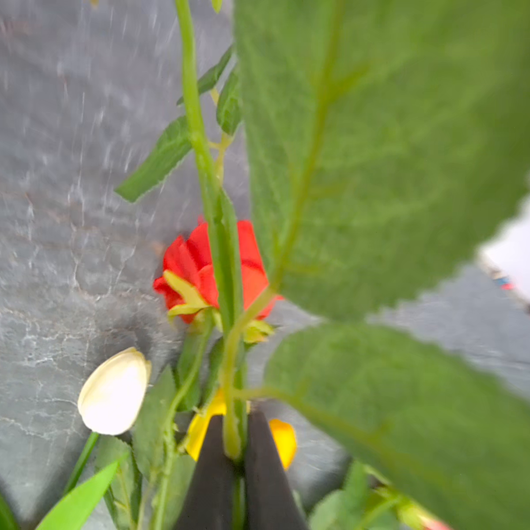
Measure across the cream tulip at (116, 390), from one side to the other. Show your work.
True size ≈ 3.3 cm
Edges: (86, 380), (143, 399)
Size in pixels = √((143 - 86)² + (399 - 380)²) = 60 px
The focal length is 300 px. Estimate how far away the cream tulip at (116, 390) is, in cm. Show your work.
Distance from the camera = focal length × true size / size in pixels = 300 × 3.3 / 60 = 16.5 cm
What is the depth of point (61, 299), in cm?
18.5
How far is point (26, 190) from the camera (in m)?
0.183
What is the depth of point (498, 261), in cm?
39.6
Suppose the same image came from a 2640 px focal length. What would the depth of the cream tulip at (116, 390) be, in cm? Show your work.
Distance from the camera = focal length × true size / size in pixels = 2640 × 3.3 / 60 = 145.2 cm
